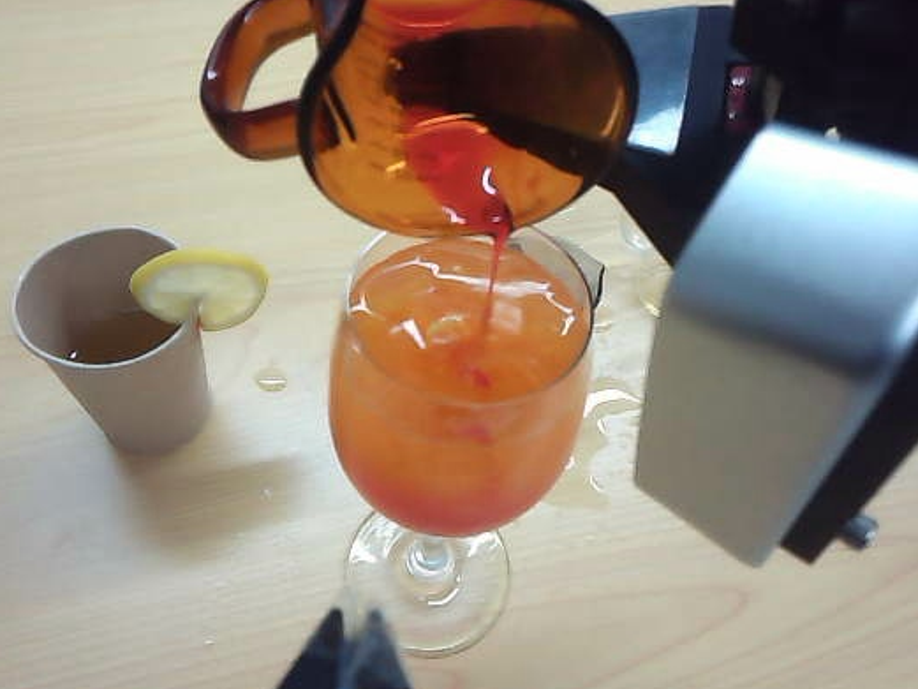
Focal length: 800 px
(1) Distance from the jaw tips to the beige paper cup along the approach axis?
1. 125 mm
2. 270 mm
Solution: 2
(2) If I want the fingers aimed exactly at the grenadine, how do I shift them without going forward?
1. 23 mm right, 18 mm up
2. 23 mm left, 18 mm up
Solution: 1
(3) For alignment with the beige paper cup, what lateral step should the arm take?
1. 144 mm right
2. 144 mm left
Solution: 2
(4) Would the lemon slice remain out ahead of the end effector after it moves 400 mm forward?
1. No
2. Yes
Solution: 1
